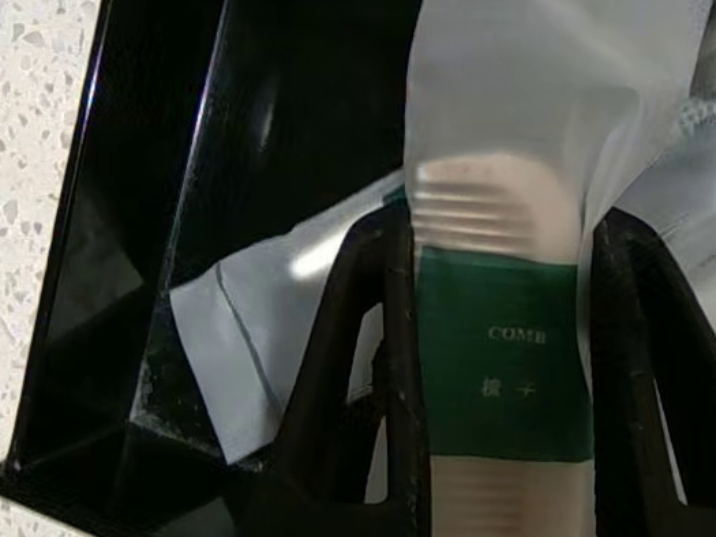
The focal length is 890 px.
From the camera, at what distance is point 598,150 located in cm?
12.5

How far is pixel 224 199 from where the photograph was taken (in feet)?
0.67

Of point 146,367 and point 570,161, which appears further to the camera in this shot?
point 146,367

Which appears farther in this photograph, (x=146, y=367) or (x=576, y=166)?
(x=146, y=367)

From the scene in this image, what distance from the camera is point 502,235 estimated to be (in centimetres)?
12.1

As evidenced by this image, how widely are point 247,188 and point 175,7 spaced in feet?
0.14

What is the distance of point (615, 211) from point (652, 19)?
28 millimetres

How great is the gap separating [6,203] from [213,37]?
7.6cm

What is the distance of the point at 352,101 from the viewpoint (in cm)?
19.2

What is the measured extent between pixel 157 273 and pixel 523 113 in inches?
4.35

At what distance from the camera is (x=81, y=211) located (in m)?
0.17

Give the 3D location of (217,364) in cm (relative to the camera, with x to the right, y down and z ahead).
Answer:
(-3.1, 2.1, 19.9)

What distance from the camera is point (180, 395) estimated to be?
0.684ft

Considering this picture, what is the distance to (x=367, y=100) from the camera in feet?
0.63

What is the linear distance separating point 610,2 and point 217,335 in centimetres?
11.5

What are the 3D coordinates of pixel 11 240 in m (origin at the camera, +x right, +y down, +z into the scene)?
(-0.088, -0.007, 0.234)

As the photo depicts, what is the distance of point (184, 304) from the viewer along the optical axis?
0.20 m

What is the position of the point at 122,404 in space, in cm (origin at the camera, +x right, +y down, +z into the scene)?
(-5.3, 3.1, 20.7)

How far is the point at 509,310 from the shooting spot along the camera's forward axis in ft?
0.40

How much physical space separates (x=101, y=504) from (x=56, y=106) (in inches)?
4.16

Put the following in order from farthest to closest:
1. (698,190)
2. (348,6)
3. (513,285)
(348,6) → (698,190) → (513,285)

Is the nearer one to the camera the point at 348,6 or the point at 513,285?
the point at 513,285

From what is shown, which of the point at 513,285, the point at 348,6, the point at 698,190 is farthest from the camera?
the point at 348,6
